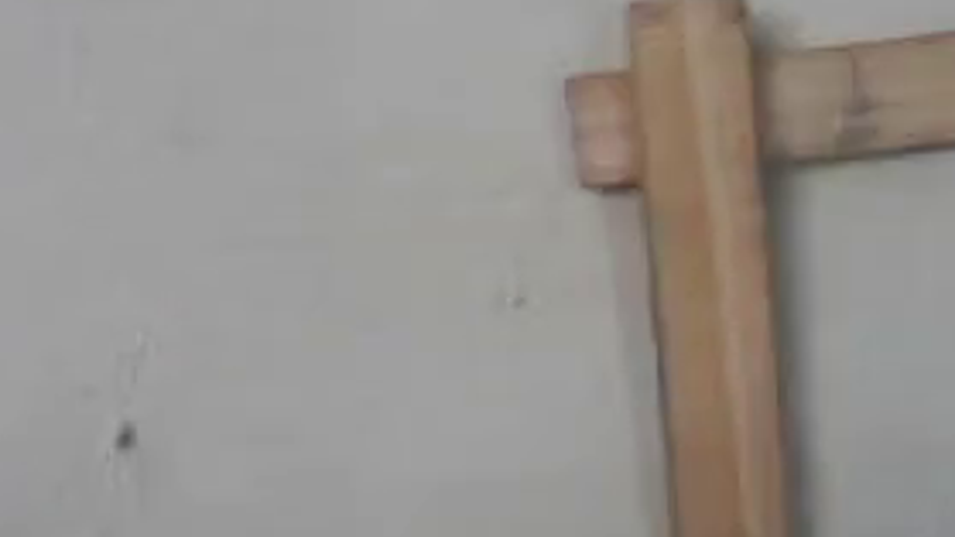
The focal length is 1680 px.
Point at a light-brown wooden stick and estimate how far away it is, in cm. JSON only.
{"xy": [693, 87], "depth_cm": 25.1}
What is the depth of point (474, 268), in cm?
25.7
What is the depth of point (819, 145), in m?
0.261
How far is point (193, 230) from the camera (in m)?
0.252
